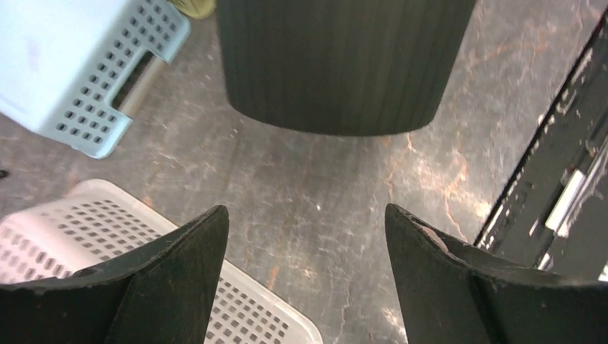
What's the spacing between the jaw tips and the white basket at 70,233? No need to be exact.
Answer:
Roughly 0.25 metres.
